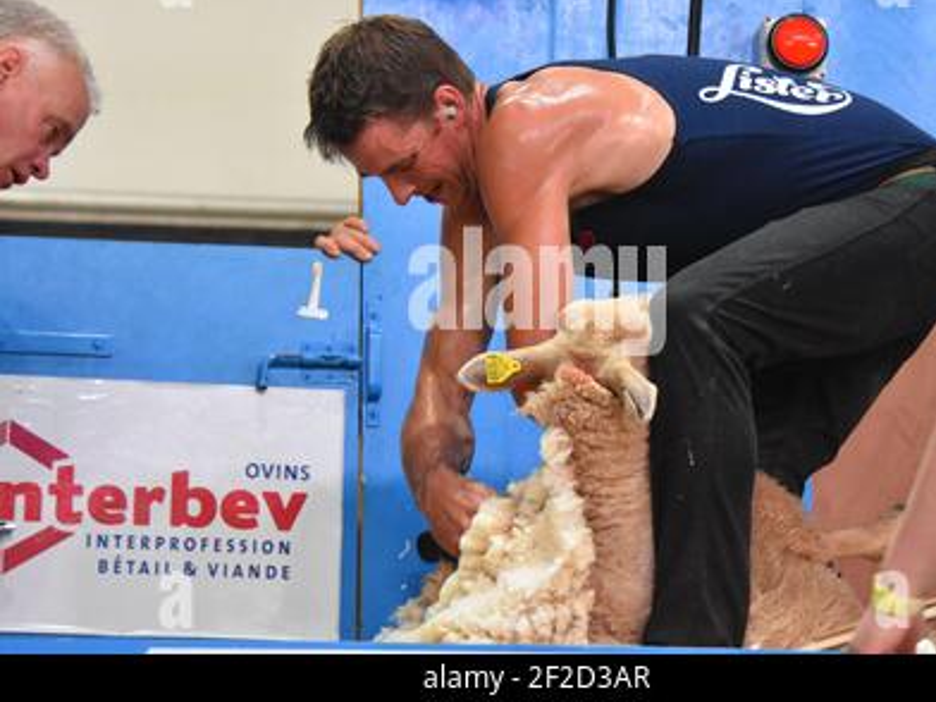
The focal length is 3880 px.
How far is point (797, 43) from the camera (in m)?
4.938
